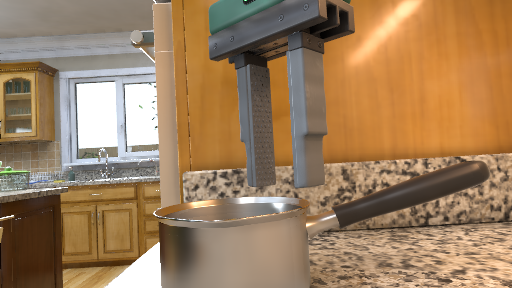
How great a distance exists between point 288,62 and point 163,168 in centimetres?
35.9

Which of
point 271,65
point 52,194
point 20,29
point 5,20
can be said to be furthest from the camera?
point 20,29

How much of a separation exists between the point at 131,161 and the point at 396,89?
13.099 feet

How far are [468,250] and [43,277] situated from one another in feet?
8.370

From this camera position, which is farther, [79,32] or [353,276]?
[79,32]

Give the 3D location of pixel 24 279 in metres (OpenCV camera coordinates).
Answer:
(-1.380, 0.807, 2.028)

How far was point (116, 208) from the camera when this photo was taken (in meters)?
3.567

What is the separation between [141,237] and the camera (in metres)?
3.571

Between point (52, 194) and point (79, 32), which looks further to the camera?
point (79, 32)

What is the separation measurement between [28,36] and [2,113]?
3.300ft

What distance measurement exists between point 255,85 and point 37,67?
454.8 cm

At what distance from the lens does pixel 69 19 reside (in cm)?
377.0

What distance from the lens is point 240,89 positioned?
277 millimetres

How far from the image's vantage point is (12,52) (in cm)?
427.5

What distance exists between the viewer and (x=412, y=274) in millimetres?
307

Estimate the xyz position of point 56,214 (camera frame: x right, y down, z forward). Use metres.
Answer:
(-1.396, 0.493, 2.381)

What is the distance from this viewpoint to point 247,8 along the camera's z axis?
10.01 inches

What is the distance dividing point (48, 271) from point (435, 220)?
8.258 feet

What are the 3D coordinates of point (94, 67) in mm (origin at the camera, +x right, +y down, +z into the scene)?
(-2033, -963, 4283)

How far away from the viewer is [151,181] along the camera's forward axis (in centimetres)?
360.0

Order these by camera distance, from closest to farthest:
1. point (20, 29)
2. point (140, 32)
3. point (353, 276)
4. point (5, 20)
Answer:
point (353, 276) < point (140, 32) < point (5, 20) < point (20, 29)

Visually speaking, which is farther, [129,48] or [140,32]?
[129,48]

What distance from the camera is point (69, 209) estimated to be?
3568 millimetres
